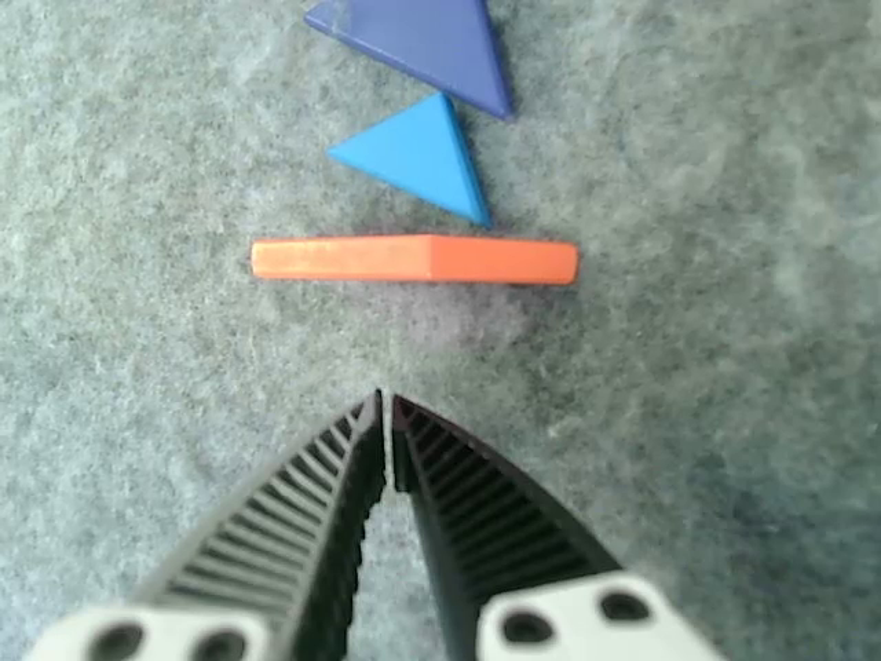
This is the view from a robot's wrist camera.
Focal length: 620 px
(1) Within the camera frame, is the orange parallelogram situated up or down from the blue triangle at (415,154)? Format: JSON
Solution: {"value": "down"}
(2) Up or down in the image: which way must the purple triangle at (420,39) move to reach the blue triangle at (415,154)? Format: JSON
Solution: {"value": "down"}
